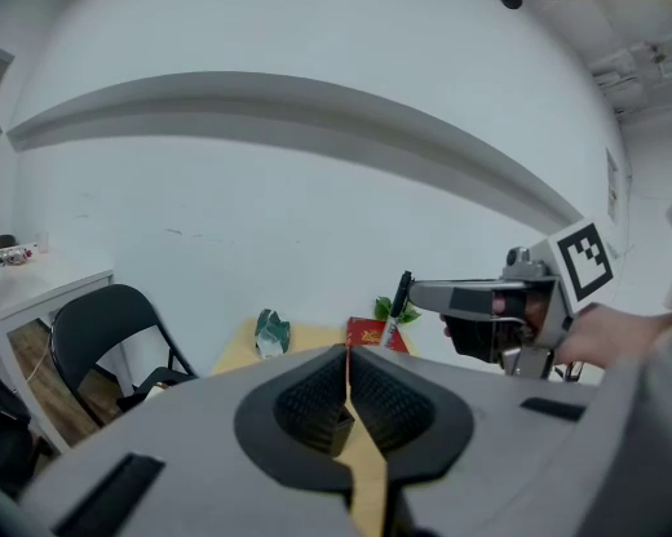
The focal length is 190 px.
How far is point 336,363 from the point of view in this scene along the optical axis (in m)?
0.096

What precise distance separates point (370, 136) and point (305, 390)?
716 millimetres

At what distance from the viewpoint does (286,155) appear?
0.567 metres

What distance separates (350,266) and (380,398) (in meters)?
0.606

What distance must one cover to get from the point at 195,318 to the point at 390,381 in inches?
33.29

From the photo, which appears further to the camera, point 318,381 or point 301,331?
point 301,331

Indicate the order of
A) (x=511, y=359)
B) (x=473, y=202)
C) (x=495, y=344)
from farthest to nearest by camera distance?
(x=473, y=202) → (x=495, y=344) → (x=511, y=359)

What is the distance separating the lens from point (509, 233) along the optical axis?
71.8 centimetres

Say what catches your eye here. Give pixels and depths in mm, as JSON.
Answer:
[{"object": "marker", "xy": [399, 307], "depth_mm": 192}]

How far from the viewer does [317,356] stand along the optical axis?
95 millimetres

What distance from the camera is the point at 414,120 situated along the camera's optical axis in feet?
1.552

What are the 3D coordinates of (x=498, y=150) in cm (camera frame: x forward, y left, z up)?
(46.7, -55.3, 39.5)

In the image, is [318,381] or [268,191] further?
[268,191]

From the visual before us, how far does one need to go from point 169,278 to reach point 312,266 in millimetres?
555

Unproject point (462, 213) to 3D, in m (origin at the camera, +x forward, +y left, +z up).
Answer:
(0.670, -0.504, 0.213)

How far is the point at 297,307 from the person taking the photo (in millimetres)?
702

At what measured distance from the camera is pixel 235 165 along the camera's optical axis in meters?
0.559

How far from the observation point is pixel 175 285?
25.19 inches
